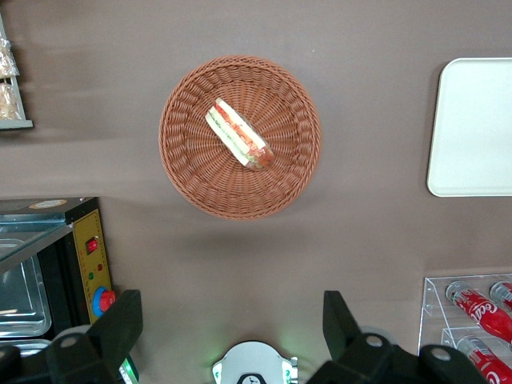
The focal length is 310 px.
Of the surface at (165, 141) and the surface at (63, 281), the surface at (63, 281) is higher.
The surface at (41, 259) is one hundred thirty-one millimetres above the table.
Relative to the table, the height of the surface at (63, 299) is one hundred thirty-three millimetres.
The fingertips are four hundred seventy-two millimetres off the table.
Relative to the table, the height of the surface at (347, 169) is zero millimetres.
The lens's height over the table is six hundred eighteen millimetres.
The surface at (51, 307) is one hundred twenty-five millimetres above the table.
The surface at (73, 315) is one hundred thirty millimetres above the table.
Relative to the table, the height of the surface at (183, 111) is twenty-eight millimetres.
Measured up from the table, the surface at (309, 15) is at zero millimetres.
